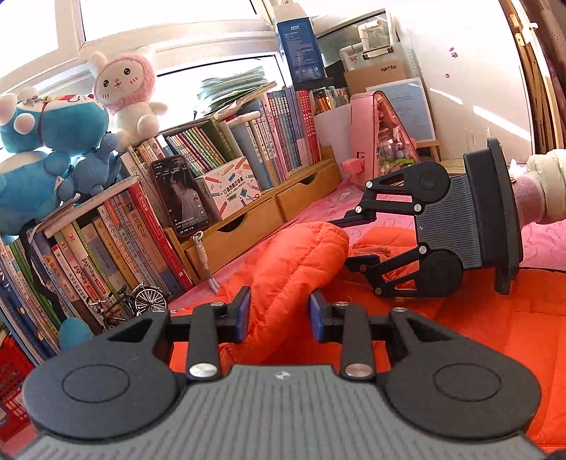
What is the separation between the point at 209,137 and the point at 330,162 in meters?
0.33

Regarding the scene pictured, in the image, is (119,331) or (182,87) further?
(182,87)

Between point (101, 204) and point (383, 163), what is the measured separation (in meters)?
0.61

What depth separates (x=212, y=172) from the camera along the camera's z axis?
48.6cm

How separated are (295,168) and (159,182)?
1.171ft

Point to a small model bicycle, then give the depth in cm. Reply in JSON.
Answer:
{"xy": [138, 304], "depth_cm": 40.6}

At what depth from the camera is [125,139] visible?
1.408 feet

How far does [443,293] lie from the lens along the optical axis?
7.58 inches

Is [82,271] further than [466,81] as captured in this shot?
No

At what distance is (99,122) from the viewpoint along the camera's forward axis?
35.7cm

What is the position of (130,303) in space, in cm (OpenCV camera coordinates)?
(-26.8, 13.0, 39.8)

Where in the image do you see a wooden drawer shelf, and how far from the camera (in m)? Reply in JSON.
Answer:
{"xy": [255, 226], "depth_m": 0.552}

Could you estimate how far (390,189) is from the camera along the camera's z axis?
0.23 m

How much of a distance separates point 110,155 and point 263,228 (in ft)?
1.17

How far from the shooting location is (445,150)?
624 mm

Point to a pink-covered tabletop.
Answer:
[541,241]

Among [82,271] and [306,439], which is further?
[82,271]

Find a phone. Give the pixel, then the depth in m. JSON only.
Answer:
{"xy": [182, 195], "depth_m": 0.478}

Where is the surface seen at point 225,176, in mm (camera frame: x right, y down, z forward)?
(-112, -106, 507)

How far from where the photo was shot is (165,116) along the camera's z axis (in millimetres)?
483

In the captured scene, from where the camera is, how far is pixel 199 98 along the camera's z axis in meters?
0.59
